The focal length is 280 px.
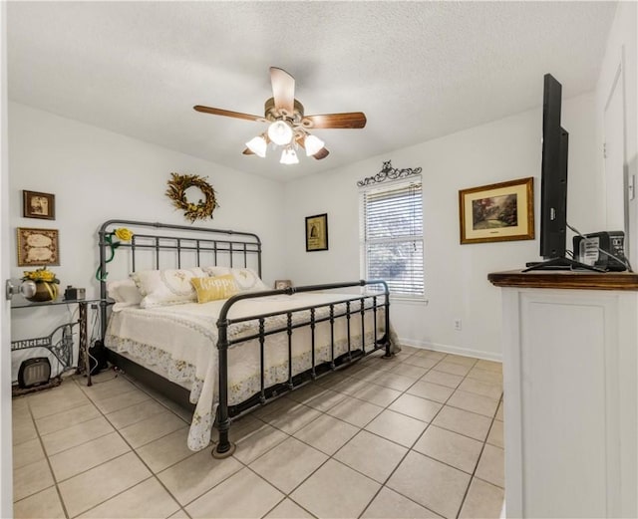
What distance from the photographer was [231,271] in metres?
3.42

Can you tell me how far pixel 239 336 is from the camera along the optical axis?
1.67 metres

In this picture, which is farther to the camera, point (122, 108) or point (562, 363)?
point (122, 108)

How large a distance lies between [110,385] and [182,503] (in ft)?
5.78

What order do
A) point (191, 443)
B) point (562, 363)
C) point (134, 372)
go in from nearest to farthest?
point (562, 363) → point (191, 443) → point (134, 372)

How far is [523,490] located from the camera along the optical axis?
0.91 metres

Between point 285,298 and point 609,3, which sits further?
point 285,298

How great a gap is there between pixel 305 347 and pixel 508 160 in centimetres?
268

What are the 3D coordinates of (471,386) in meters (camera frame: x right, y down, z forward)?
(1.26, 1.05, 2.35)

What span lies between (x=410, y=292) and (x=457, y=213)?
3.54 feet

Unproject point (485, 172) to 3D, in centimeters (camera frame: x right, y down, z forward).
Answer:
(174, -91, 297)

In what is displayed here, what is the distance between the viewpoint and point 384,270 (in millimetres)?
3818

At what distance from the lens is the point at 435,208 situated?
3.32m

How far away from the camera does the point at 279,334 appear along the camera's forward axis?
1915mm

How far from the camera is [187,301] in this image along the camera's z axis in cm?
283

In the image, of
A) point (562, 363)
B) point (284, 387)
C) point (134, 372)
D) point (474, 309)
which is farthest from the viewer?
point (474, 309)

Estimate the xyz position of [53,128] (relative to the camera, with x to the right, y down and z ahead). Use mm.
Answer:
(-2477, -1227, 2654)

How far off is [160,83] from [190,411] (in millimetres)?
2426

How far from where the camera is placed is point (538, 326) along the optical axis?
0.89 m

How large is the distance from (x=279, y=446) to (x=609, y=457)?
1.42 m

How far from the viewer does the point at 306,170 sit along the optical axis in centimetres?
429

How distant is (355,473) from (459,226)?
8.62 ft

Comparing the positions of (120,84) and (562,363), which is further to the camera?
(120,84)
